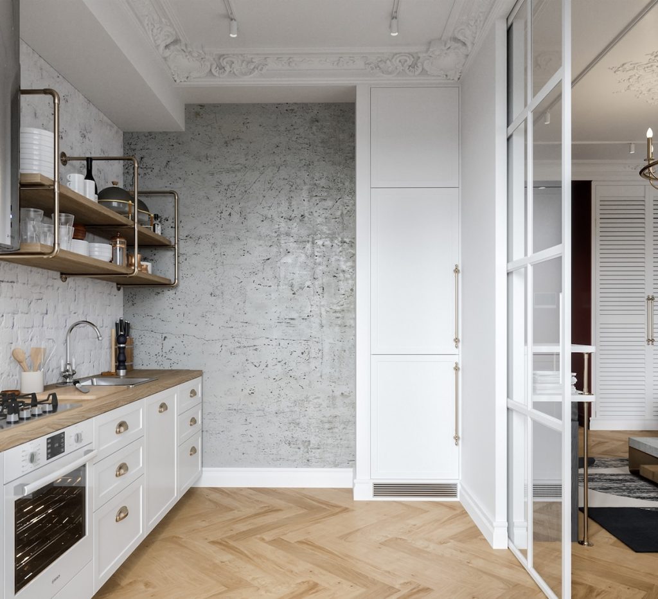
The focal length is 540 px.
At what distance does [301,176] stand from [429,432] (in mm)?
1941

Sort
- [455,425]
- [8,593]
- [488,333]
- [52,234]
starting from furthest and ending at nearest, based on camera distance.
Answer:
[455,425] > [488,333] > [52,234] > [8,593]

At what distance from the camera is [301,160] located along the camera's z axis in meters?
3.83

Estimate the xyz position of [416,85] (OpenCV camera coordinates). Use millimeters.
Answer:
(574, -1403, 3568)

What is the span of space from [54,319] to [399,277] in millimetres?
2031

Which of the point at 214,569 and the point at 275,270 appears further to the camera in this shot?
the point at 275,270

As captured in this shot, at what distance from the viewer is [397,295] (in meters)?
3.54

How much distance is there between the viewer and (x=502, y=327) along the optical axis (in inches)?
108

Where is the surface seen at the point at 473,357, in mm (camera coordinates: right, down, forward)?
(849, 342, 3207)

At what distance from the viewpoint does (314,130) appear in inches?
151

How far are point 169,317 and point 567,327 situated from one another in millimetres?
2656

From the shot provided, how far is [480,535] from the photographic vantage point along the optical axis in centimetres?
292

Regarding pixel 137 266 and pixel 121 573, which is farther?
pixel 137 266

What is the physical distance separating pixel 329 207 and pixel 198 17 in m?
1.41

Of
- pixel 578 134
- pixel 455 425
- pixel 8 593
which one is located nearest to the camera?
pixel 8 593

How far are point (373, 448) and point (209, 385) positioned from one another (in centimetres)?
121

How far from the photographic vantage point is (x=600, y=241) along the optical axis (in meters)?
5.79

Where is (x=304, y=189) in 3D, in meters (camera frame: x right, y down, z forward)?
(-0.17, -0.77, 3.81)

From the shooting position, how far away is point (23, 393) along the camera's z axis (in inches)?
93.9

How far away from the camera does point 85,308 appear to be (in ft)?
10.6

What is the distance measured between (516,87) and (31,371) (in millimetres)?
2642

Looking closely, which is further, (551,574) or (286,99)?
(286,99)

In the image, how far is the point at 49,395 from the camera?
6.48 ft
